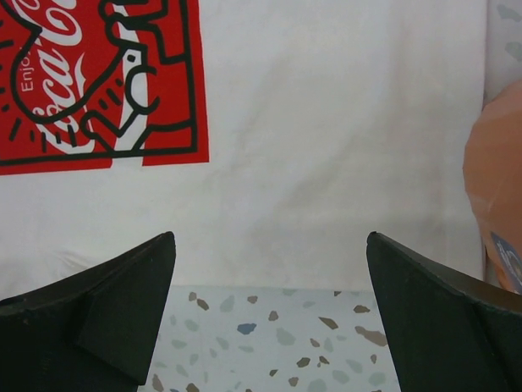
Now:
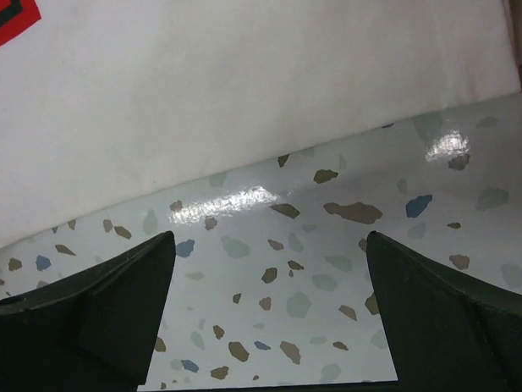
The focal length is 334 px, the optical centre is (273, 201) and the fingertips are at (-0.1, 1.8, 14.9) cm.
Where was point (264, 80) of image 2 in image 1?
[342, 245]
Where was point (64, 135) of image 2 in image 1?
[189, 231]
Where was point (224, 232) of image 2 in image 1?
[281, 325]
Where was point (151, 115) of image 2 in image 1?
[260, 240]
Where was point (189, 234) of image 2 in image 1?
[254, 319]
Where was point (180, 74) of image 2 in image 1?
[289, 224]
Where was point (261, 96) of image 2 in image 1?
[337, 253]
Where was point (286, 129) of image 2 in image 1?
[346, 276]
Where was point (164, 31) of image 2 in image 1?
[288, 198]
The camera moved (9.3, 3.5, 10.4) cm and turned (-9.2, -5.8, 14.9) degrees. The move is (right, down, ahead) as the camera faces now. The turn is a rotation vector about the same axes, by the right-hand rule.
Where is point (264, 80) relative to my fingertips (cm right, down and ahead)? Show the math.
Same point in image 1: (342, 245)
Lens distortion: small
Corrected for the turn = (342, 245) rotated by (9.2, 5.8, -14.9) degrees = (380, 168)
Shift in x = 380 − 264 = 116 px
Pixels from centre = 380 − 273 = 107 px
Depth = (focal length × move right − pixels from centre × move ahead) ÷ shift = (334 × 9.3 − 107 × 10.4) ÷ 116 = (3106.2 − 1112.8) ÷ 116 = 1993.4 ÷ 116 = 17.2 cm
Right of the camera = (x − centre x) × depth ÷ focal length = (264 − 273) × 17.2 ÷ 334 = -0.5 cm
Down from the camera = (y − centre y) × depth ÷ focal length = (80 − 201) × 17.2 ÷ 334 = -6.2 cm
From the fingertips = (right, down, depth) − fingertips = (-0.5, -6.2, 17.2) − (-0.1, 1.8, 14.9) = (-0.4, -8.0, 2.3) cm
Between the fingers? no
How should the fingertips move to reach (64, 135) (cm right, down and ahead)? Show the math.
Same point in image 1: (189, 231)
Lens distortion: small
Corrected for the turn = (189, 231) rotated by (9.2, 5.8, -14.9) degrees = (228, 194)
Shift in x = 228 − 64 = 164 px
Pixels from centre = 228 − 273 = -45 px
Depth = (focal length × move right − pixels from centre × move ahead) ÷ shift = (334 × 9.3 − (-45) × 10.4) ÷ 164 = (3106.2 − (-468)) ÷ 164 = 3574.2 ÷ 164 = 21.8 cm
Right of the camera ≈ -13.8 cm
Down from the camera ≈ -4.4 cm
From the fingertips = (right, down, depth) − fingertips = (-13.8, -4.4, 21.8) − (-0.1, 1.8, 14.9) = (-13.7, -6.2, 6.9) cm
Between the fingers? no
